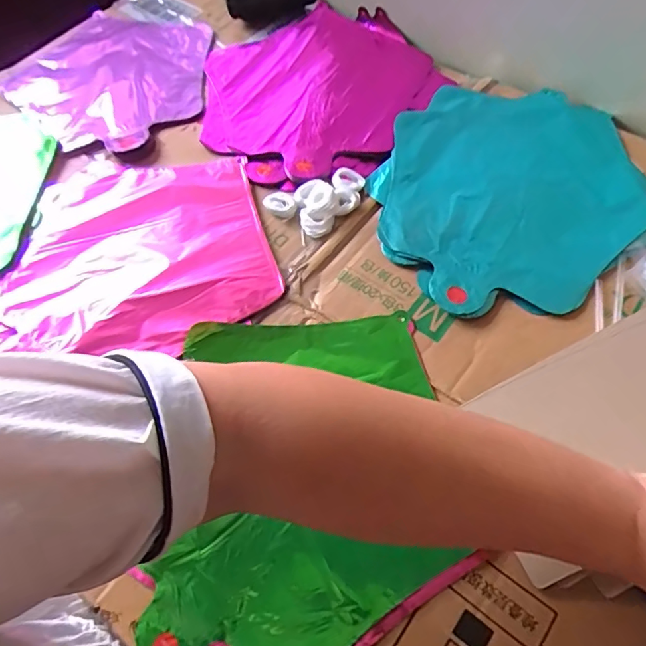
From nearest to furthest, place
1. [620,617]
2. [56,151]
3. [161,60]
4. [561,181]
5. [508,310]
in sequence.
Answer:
[620,617], [508,310], [561,181], [56,151], [161,60]

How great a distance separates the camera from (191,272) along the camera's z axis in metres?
0.423

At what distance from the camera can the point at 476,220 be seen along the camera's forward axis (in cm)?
43.2

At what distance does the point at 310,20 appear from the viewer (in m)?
0.614

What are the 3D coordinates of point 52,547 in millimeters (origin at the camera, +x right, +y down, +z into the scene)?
(-90, 75, 170)

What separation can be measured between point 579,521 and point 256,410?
163 mm

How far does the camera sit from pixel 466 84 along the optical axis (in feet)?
1.771

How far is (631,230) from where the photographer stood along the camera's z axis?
421 millimetres

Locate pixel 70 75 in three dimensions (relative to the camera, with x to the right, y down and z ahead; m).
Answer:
(-0.295, -0.289, 0.589)

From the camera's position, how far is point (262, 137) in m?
0.490

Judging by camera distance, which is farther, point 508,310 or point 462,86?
point 462,86

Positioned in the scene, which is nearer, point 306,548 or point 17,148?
point 306,548

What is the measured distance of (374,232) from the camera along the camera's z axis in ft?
1.432

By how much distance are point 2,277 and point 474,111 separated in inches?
18.44

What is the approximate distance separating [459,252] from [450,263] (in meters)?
0.013

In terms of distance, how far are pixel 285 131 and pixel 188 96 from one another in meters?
0.138

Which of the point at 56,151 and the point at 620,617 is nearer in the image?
the point at 620,617

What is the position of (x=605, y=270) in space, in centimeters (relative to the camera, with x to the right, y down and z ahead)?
(22.4, -4.1, 40.4)

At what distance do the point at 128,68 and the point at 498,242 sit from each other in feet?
1.498

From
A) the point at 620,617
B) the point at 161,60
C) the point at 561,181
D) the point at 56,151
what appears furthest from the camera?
the point at 161,60

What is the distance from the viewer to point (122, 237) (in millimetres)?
444

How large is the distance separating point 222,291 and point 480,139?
0.943ft

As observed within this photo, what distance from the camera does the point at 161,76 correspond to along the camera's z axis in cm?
57.0
